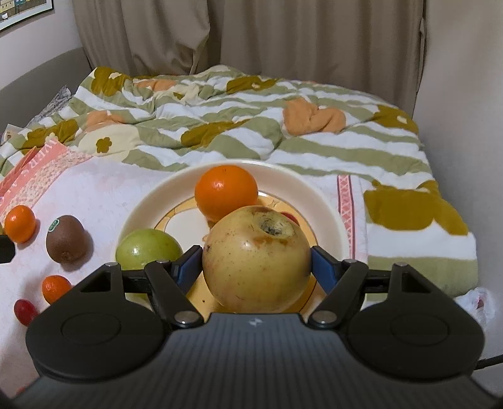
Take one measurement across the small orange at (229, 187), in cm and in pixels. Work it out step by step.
Actual span ~ 5.6 cm
Opposite edges: (196, 202), (253, 177)
Span in the image = sqrt((253 - 196)**2 + (202 - 177)**2) = 62 px
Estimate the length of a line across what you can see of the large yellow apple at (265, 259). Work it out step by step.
Actual span ~ 5.8 cm
Opposite edges: (202, 259), (310, 259)
Span in the image = 310 - 202 = 108 px
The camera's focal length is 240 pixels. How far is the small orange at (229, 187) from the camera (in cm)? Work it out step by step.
Depth = focal length * actual span / span in the image = 240 * 5.6 / 62 = 21.7 cm
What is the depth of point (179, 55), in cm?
114.2
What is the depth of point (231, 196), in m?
0.201
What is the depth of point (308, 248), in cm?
12.5
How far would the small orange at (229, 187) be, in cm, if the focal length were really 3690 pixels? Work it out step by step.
Depth = focal length * actual span / span in the image = 3690 * 5.6 / 62 = 333.3 cm
